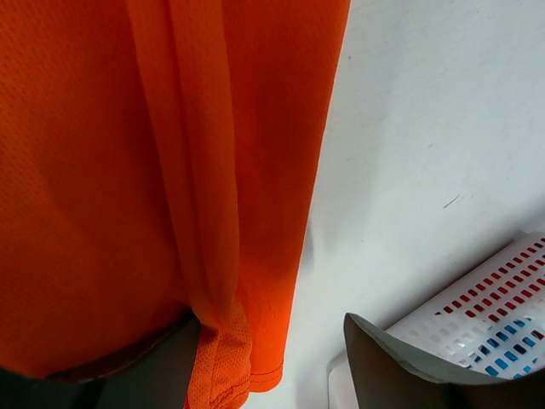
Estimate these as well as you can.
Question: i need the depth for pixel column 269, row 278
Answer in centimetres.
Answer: 13.7 cm.

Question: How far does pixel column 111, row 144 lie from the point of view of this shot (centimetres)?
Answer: 8.1 cm.

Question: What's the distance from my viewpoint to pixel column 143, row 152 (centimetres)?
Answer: 8.7 cm.

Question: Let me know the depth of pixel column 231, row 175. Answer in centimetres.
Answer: 9.8 cm.

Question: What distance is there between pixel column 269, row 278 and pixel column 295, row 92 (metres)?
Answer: 0.076 m.

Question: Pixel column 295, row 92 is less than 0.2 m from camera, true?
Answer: Yes.

